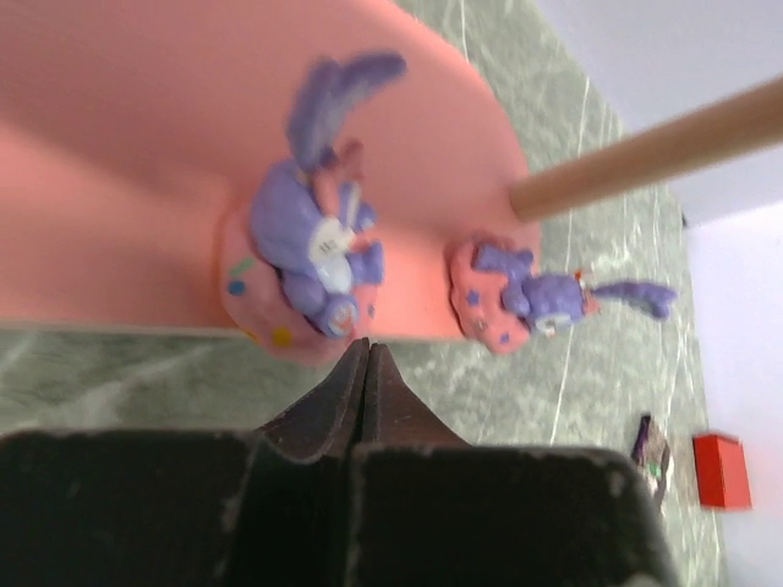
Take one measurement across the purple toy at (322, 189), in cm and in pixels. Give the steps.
Actual size ~ 7.2 cm
Edge pixels: (309, 320), (336, 63)
Apparent size = sqrt((336 - 309)**2 + (320 - 63)**2) = 258 px
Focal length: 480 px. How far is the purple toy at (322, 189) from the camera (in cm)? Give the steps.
Distance from the camera = focal length * actual size / apparent size = 480 * 7.2 / 258 = 13.4 cm
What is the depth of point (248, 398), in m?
0.186
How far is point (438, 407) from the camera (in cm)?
26.2
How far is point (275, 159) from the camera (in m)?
0.181
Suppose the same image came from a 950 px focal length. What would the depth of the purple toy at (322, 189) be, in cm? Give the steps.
Distance from the camera = focal length * actual size / apparent size = 950 * 7.2 / 258 = 26.5 cm
